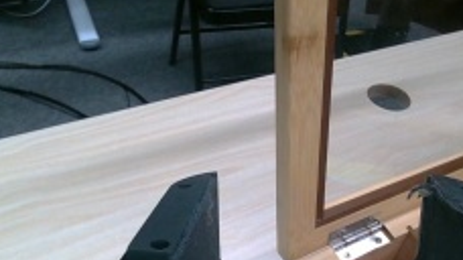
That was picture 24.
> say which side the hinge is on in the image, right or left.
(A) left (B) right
(B) right
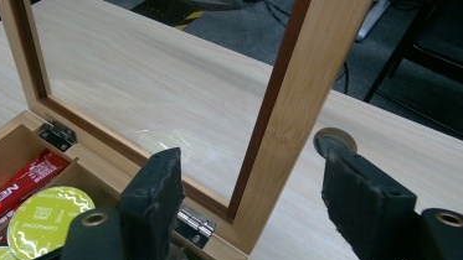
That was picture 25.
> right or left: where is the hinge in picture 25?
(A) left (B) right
(A) left
